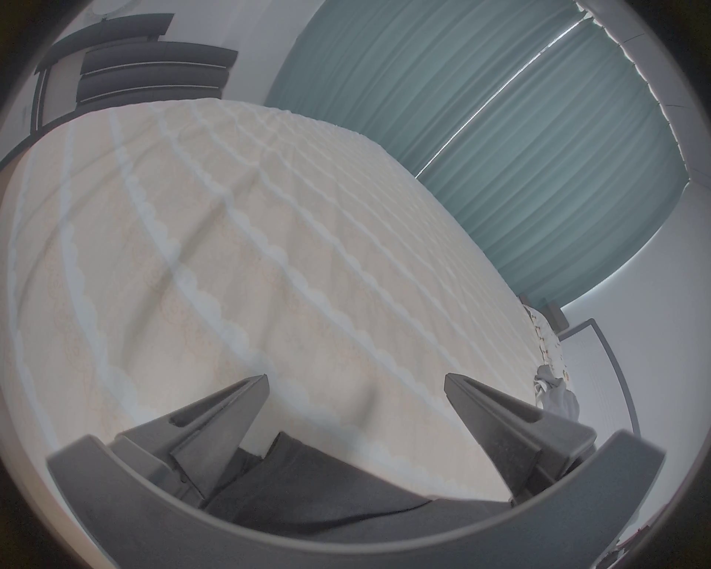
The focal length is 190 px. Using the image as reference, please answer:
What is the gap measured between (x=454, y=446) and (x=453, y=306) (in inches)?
9.23

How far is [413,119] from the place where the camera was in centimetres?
105.8

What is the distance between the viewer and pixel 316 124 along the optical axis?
0.541 meters

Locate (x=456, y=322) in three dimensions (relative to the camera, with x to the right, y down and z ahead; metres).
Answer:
(0.176, 0.065, 0.308)

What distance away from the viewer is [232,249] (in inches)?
5.76

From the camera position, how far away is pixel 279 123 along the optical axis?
0.371 meters

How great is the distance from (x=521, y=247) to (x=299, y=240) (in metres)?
1.681

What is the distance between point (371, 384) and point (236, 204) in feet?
0.719

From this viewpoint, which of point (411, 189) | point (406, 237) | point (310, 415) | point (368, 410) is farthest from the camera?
point (411, 189)

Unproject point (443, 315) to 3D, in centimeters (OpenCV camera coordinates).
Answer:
(14.3, 4.9, 29.2)

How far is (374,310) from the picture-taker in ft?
0.680

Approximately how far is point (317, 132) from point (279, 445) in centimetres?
69.7

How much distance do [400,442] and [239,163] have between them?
36.9 centimetres

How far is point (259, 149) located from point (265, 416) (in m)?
0.360

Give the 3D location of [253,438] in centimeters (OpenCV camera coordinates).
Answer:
(-6.1, 9.3, 8.9)

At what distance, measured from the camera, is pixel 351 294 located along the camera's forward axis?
0.200 metres

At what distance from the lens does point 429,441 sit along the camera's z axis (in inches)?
5.98

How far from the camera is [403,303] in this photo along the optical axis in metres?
0.245

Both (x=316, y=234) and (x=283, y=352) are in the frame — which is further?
(x=316, y=234)

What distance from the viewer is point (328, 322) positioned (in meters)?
0.166

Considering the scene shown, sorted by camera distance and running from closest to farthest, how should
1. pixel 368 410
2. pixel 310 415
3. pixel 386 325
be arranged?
1. pixel 310 415
2. pixel 368 410
3. pixel 386 325

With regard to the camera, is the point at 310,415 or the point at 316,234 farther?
the point at 316,234
